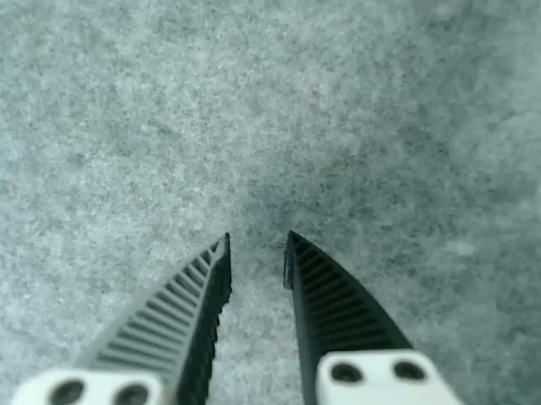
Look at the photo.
> How far from the surface at (37, 20) is the surface at (252, 382)?
~17.0 cm.
> What's the camera depth reading for the surface at (37, 20)?
~15.0 cm.
> Which one is less deep in the scene, the surface at (252, 382) or the surface at (435, 13)?
The surface at (435, 13).
> What is the distance between the camera and the surface at (345, 111)?
~14.2 cm.
